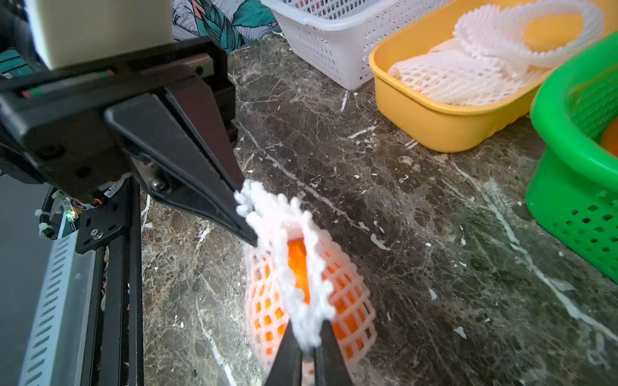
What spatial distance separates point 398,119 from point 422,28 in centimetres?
12.3

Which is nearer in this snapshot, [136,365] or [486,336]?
[486,336]

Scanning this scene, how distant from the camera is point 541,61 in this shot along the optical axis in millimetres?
194

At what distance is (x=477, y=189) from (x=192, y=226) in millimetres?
322

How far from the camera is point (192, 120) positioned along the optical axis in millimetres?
97

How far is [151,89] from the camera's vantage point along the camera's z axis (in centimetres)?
9.6

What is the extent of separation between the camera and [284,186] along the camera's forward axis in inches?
10.77

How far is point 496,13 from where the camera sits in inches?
9.69

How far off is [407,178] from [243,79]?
0.375 m

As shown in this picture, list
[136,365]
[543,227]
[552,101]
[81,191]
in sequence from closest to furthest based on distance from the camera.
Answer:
[81,191], [552,101], [543,227], [136,365]

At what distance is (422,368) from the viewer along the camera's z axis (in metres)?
0.158

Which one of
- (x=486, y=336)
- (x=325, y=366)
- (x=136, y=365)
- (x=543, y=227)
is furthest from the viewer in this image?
(x=136, y=365)

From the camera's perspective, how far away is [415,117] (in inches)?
9.04

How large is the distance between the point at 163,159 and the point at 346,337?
10.0 cm

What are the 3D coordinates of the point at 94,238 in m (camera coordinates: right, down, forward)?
(-0.280, 0.049, 0.285)

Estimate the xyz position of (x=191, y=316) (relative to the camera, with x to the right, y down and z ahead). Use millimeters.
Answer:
(-114, 109, 215)

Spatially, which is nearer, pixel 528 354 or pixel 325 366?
pixel 325 366

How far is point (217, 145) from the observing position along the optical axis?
0.324 ft

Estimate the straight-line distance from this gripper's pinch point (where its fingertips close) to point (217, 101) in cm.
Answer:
12.3

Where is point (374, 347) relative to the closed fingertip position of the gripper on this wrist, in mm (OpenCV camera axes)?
(53, 59, 75)

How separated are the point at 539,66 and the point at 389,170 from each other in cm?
15.3

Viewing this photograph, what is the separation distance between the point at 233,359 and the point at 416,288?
0.168 m

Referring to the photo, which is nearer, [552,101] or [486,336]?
[552,101]

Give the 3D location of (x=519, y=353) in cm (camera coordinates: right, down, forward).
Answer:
(15.0, 10.1, 15.1)

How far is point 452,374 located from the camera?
0.153 metres

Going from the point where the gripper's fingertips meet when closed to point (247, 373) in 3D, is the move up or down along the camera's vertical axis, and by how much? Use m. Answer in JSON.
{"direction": "down", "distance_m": 0.085}

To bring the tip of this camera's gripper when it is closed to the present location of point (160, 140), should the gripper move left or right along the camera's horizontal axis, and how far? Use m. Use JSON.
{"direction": "left", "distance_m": 0.062}
